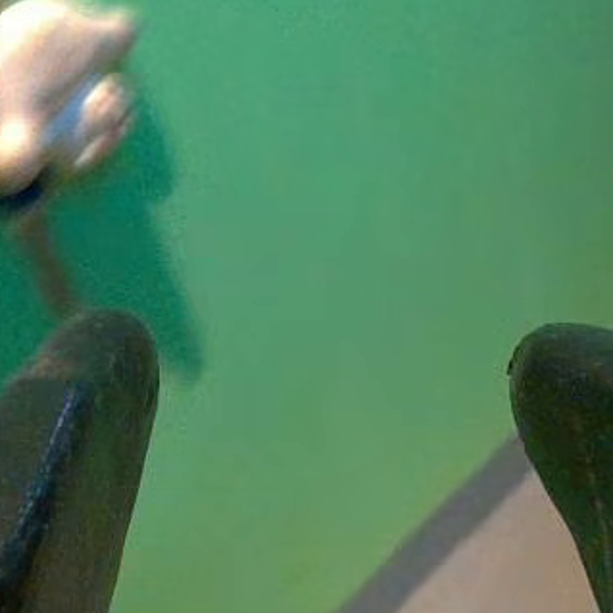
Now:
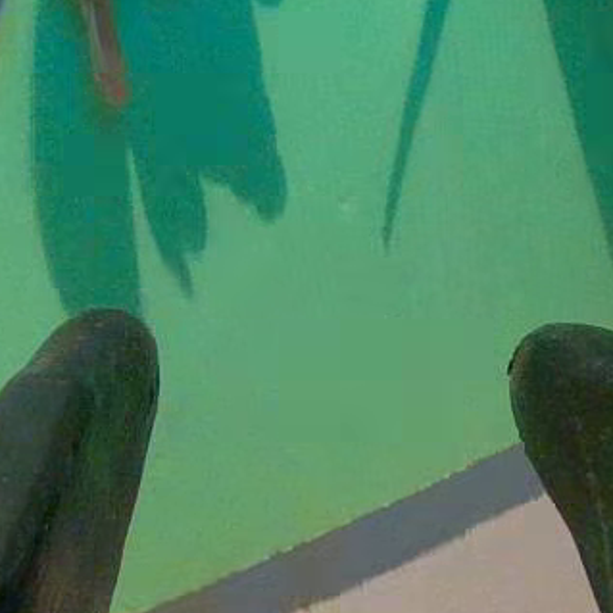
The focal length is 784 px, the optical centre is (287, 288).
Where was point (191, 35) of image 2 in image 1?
[119, 252]
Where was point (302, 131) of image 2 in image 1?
[219, 309]
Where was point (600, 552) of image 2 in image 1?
on the gripper
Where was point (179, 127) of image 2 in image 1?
hidden
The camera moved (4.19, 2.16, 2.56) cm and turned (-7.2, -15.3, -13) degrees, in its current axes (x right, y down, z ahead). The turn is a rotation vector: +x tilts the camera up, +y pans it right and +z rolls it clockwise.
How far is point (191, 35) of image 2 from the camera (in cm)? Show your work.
Match in image 1: (119, 252)
Lens distortion: small
Corrected for the turn = (119, 252) rotated by (7.2, 15.3, 13) degrees = (352, 141)
Shift in x = 352 − 191 = 161 px
Pixels from centre = 352 − 287 = 65 px
Depth = (focal length × move right − pixels from centre × move ahead) / shift = (784 × 4.19 − 65 × 2.56) / 161 = (3284.96 − 166.4) / 161 = 3118.56 / 161 = 19.4 cm
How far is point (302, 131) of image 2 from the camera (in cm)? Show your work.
Match in image 1: (219, 309)
Lens distortion: small
Corrected for the turn = (219, 309) rotated by (7.2, 15.3, 13) degrees = (437, 218)
Shift in x = 437 − 302 = 135 px
Pixels from centre = 437 − 287 = 150 px
Depth = (focal length × move right − pixels from centre × move ahead) / shift = (784 × 4.19 − 150 × 2.56) / 135 = (3284.96 − 384) / 135 = 2900.96 / 135 = 21.5 cm
